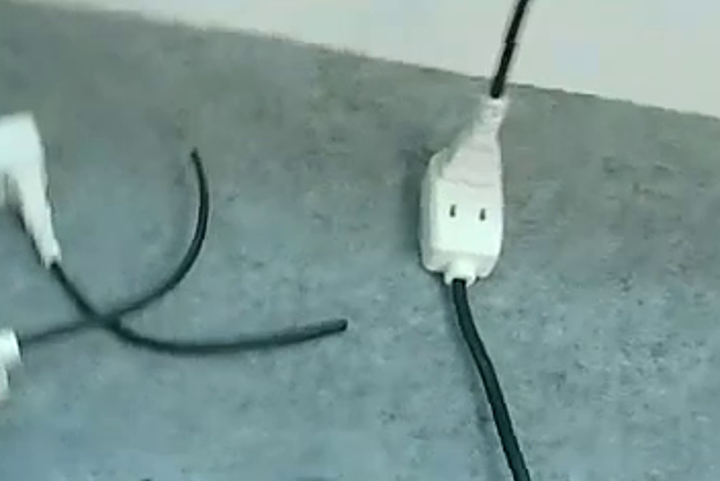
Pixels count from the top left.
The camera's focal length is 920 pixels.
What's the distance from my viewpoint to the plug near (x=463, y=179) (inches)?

15.3 in

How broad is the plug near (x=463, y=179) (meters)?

0.033 m

